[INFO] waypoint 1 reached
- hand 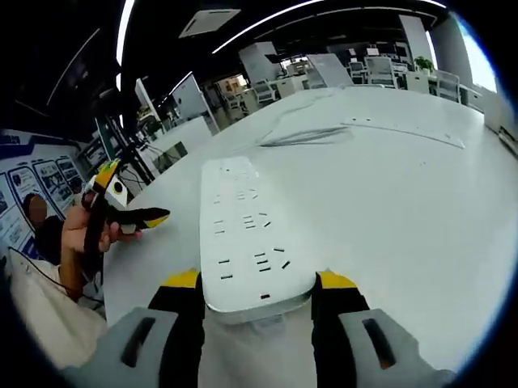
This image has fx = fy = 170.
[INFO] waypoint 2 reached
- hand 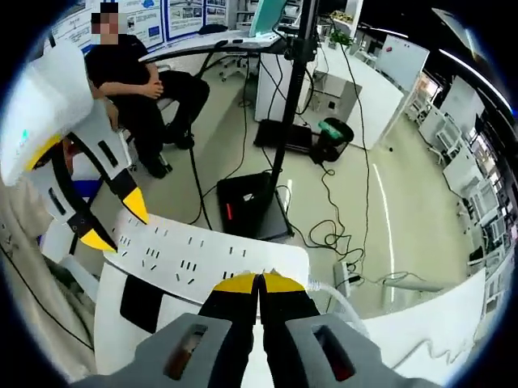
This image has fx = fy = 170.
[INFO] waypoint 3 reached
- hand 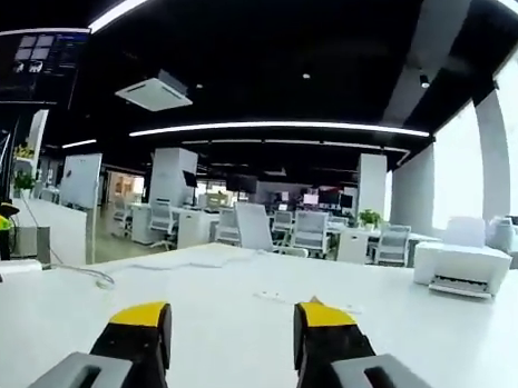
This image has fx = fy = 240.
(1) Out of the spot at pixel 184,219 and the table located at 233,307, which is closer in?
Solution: Should be the table located at 233,307.
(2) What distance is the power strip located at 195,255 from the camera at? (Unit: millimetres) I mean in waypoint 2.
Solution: The depth is 146 mm.
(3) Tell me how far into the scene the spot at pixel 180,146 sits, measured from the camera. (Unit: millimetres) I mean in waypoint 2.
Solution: It's about 1245 mm away.
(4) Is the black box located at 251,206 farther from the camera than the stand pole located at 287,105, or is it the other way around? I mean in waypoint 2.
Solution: the black box
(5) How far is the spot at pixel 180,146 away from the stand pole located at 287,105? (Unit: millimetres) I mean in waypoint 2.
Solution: approx 1082 mm
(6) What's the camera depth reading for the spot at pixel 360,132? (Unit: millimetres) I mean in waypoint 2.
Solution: Somewhere near 1292 mm.
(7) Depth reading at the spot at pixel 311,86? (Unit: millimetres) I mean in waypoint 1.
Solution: Approximately 2566 mm.
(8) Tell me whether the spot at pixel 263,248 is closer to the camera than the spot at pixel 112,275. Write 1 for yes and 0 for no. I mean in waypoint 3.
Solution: 0
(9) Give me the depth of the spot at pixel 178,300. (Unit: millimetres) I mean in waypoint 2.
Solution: Approximately 130 mm.
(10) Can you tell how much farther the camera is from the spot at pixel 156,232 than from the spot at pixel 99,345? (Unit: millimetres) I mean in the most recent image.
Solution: Estimated 3910 mm.
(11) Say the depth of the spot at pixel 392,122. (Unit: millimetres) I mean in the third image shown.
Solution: It's 3675 mm away.
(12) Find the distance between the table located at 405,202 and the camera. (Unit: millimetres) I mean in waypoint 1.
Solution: Roughly 131 mm.
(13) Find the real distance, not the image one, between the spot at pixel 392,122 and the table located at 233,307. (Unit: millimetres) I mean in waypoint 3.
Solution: Close to 4379 mm.
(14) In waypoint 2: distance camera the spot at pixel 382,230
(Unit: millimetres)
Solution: 995 mm or so.
